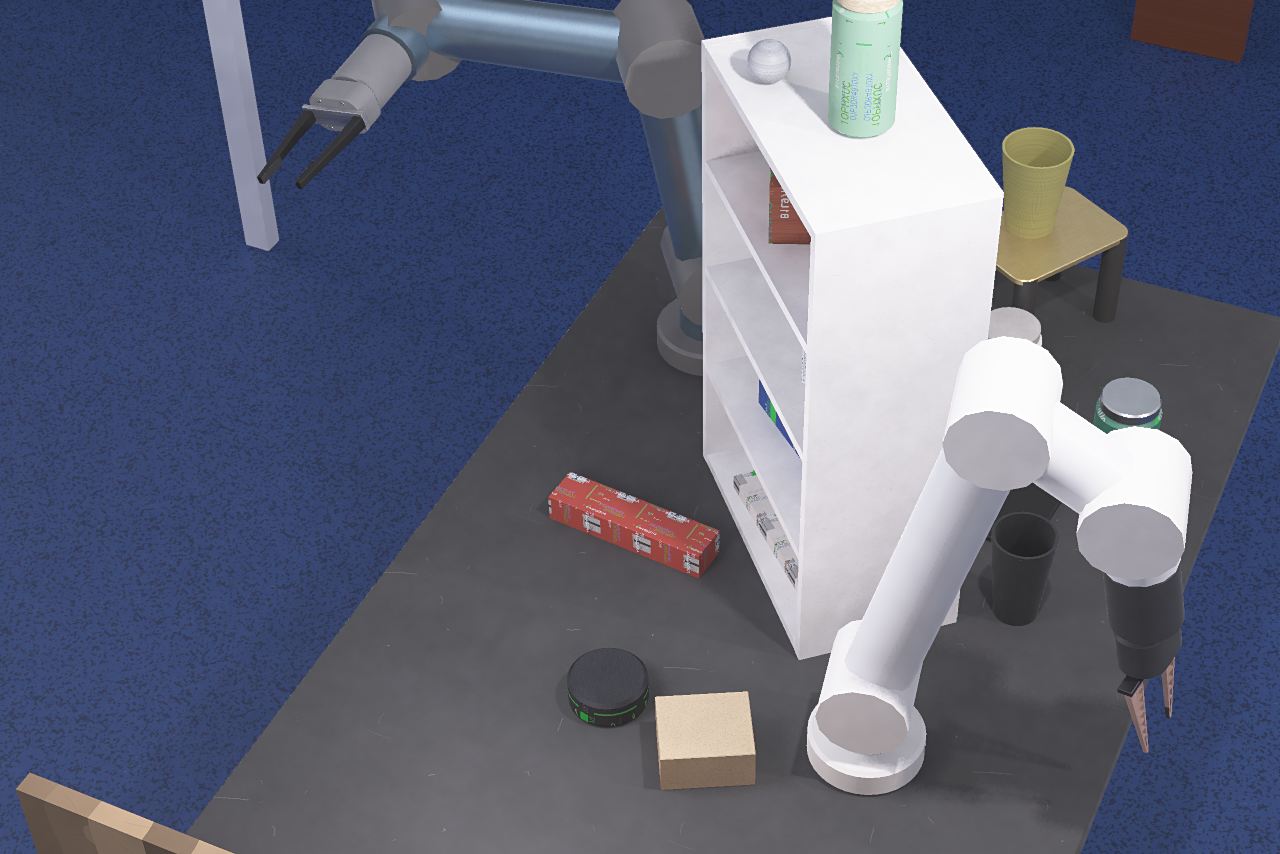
Give the depth of the point at [895, 667] relative to the camera.

6.9 feet

Estimate, in the real 3D scene, the distance from the can seen at [608, 687] to the box seen at [634, 524].

0.8 feet

Looking at this photo, what's the depth of the box seen at [634, 524]?

8.1 feet

Distance of the ball seen at [769, 61] from camera < 10 feet? Return a boolean.

True

How much farther than the point at [765, 620] is the point at [1152, 274] from the camera?

5.5 feet

How far back from the lens is the cup seen at [1021, 565]?

7.6 feet

